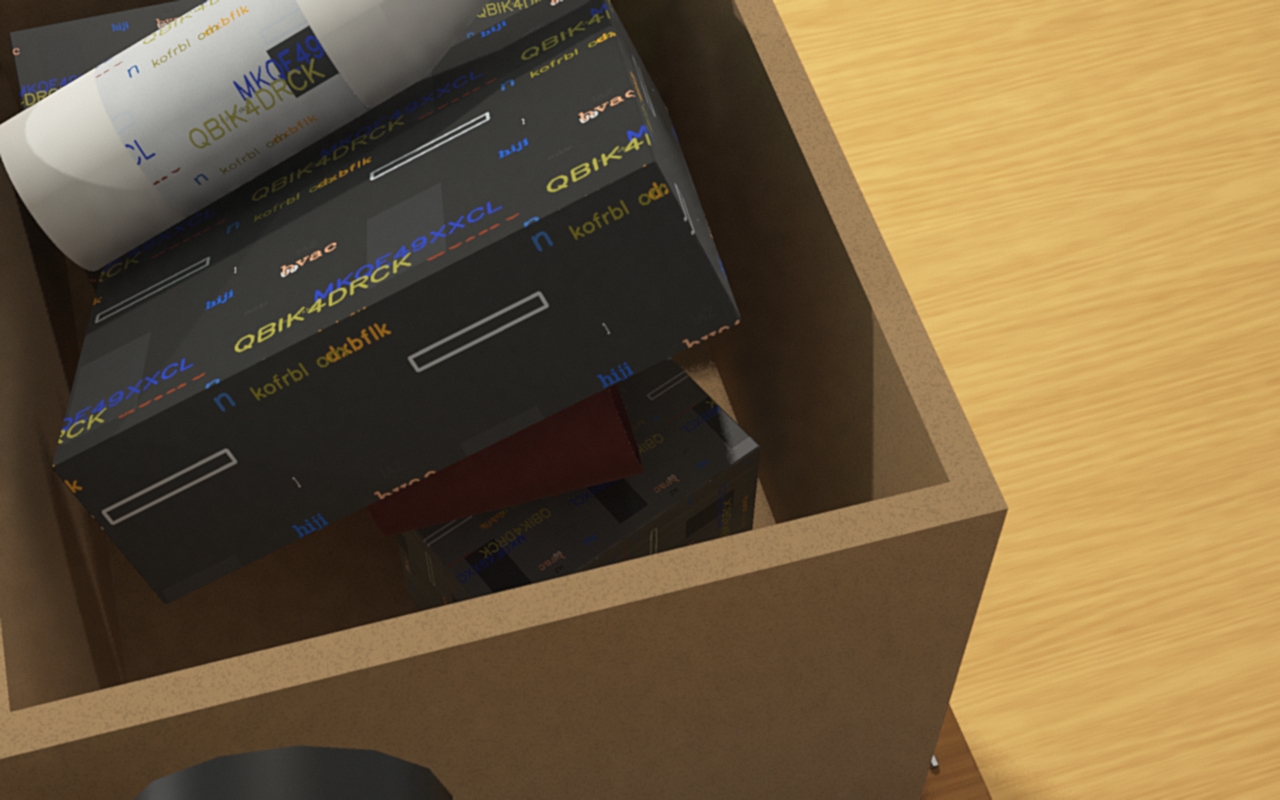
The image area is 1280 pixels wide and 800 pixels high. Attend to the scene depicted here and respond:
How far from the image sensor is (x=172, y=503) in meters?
0.602

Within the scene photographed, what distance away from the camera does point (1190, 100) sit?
207.0 centimetres

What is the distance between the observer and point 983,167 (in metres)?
2.013

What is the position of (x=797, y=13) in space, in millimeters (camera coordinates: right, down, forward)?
(177, -435, 2145)

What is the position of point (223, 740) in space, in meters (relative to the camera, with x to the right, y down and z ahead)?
(-0.118, 0.096, 0.539)

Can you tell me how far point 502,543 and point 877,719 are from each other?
0.156m

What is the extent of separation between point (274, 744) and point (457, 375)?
12.4 cm

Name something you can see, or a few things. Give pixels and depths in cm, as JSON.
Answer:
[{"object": "box", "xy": [391, 300], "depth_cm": 57.4}]

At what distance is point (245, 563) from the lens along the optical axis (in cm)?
61.7

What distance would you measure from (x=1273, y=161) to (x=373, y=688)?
1.691 m

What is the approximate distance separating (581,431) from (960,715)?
41.44 inches

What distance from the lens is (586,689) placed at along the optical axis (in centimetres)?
57.6

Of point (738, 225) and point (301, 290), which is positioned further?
point (738, 225)

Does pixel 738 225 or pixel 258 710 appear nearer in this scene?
pixel 258 710

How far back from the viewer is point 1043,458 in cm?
180.2

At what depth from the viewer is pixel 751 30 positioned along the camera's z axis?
67.1cm

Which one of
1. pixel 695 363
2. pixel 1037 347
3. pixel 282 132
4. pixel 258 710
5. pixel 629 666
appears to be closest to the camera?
pixel 258 710

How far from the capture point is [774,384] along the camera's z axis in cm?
75.4
